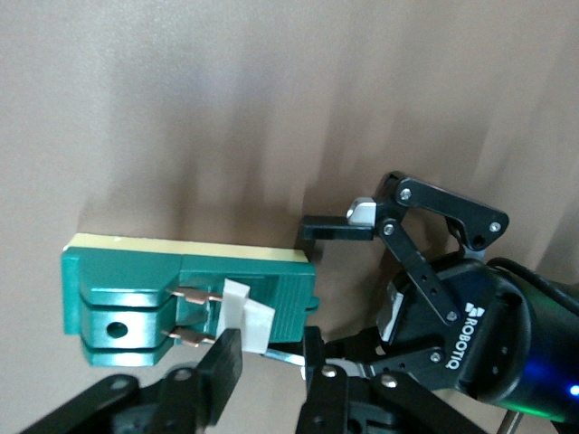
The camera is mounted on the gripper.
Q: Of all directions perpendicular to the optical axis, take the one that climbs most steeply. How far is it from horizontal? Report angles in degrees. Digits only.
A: 24
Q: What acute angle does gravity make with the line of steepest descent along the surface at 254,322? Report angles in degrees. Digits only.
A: 81
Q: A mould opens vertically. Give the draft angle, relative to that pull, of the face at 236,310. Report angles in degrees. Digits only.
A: 53
